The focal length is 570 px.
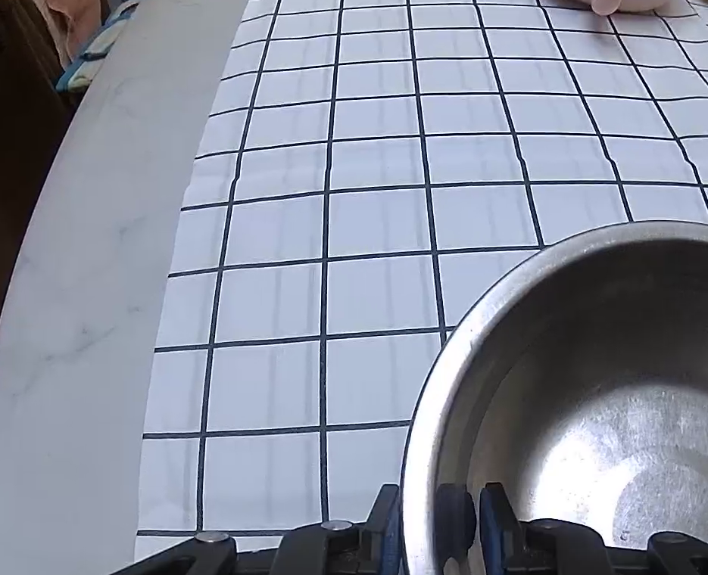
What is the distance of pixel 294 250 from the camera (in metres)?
0.255

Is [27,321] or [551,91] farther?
[551,91]

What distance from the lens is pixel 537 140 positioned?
0.281m

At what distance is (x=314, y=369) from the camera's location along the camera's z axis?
0.724 ft

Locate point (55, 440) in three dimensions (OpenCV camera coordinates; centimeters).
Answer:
(-13.3, 6.1, 21.7)

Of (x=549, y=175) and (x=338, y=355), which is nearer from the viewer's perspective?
(x=338, y=355)

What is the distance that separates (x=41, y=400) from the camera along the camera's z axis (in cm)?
22.9

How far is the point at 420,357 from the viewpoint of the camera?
218mm

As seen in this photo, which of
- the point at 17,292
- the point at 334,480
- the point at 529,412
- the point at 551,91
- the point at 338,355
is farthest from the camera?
the point at 551,91

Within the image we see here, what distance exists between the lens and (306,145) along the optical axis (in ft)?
0.963

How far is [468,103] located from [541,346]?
17.9 centimetres

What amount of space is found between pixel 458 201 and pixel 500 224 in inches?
0.91

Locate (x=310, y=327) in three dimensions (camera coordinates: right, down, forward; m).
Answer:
(-0.018, 0.016, 0.231)

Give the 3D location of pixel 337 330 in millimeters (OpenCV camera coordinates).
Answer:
(-7, 17, 229)

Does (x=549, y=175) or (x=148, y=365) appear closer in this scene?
(x=148, y=365)

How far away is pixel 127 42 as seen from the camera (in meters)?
0.400

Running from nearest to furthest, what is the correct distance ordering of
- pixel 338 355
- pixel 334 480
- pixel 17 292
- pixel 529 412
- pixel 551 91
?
pixel 529 412, pixel 334 480, pixel 338 355, pixel 17 292, pixel 551 91

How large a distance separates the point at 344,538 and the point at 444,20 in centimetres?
35.2

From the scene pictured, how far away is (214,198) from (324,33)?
15.7 centimetres

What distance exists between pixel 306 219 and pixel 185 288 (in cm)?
6.4

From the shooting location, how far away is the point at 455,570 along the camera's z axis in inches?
4.93

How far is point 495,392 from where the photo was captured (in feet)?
0.533

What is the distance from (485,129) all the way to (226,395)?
186mm
